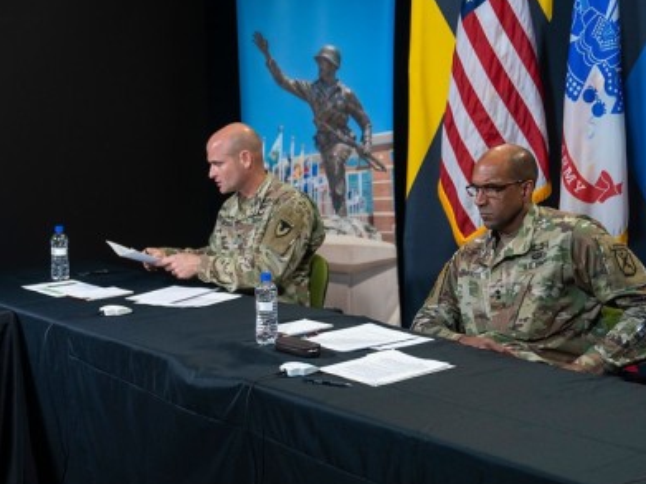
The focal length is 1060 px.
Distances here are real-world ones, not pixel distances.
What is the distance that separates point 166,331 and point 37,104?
7.95 feet

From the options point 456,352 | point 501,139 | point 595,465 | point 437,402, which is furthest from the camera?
point 501,139

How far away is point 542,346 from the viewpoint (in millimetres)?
3168

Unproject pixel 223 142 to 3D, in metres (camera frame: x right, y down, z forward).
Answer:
(-0.37, -0.37, 3.97)

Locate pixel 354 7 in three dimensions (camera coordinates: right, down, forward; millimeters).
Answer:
(156, -1172, 5302)

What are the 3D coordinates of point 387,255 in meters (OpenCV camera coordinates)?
(0.32, 0.07, 5.37)

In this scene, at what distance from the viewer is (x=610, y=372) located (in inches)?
116

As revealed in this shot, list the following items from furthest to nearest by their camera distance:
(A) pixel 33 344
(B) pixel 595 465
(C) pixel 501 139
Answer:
(C) pixel 501 139, (A) pixel 33 344, (B) pixel 595 465

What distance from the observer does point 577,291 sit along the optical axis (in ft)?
10.4

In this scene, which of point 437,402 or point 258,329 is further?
point 258,329

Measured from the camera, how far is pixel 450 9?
500 centimetres

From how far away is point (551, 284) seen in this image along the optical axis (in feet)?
10.4

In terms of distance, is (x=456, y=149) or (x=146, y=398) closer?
(x=146, y=398)

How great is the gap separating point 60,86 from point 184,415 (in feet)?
9.69

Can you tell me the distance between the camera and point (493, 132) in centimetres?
461

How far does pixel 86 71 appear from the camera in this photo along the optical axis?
530cm

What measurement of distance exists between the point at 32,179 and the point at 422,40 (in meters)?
2.00

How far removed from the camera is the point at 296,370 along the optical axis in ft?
8.35

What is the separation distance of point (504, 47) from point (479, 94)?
0.75 ft

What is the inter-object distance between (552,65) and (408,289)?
126cm

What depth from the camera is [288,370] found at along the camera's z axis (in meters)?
2.55

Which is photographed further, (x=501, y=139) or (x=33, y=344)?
(x=501, y=139)

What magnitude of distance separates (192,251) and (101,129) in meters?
1.43
